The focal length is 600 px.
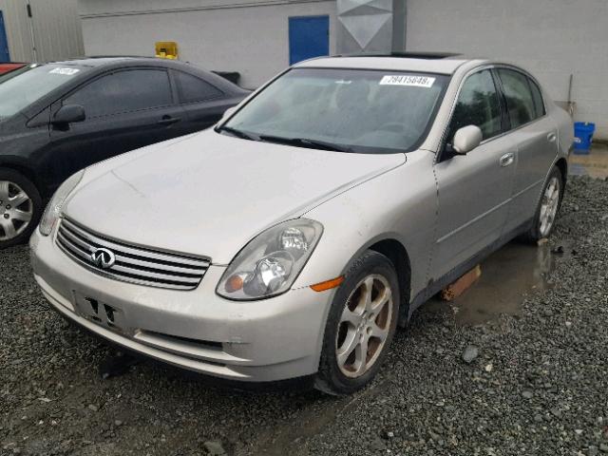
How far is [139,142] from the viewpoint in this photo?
215 inches

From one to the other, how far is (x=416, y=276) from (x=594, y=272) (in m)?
2.01

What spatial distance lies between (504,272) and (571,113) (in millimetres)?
5764

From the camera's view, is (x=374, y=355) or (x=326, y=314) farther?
(x=374, y=355)

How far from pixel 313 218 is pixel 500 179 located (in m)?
1.78

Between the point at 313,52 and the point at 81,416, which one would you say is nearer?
the point at 81,416

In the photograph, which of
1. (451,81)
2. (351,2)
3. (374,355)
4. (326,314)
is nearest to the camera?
(326,314)

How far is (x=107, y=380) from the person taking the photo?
9.89 feet

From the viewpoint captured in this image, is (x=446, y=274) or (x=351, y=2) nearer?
(x=446, y=274)

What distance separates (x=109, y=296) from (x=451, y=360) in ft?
5.93

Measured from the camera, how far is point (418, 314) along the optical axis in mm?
3801

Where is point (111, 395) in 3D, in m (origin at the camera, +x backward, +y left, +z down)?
(-2.89, 0.93, 0.81)

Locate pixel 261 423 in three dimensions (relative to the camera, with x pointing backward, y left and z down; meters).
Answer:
(-2.72, 0.19, 0.88)

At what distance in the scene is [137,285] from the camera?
2518mm

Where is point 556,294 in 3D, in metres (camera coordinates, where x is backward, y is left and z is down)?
(-4.07, -1.71, 0.45)

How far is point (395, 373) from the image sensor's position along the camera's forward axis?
311cm

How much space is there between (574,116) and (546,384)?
7458mm

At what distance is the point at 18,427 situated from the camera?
2.66m

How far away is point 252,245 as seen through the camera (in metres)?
2.49

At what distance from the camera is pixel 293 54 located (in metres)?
11.5

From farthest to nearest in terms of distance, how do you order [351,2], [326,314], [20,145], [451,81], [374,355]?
[351,2] > [20,145] > [451,81] > [374,355] > [326,314]

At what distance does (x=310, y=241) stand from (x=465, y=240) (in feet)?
4.70

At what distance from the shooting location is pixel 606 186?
22.1 ft
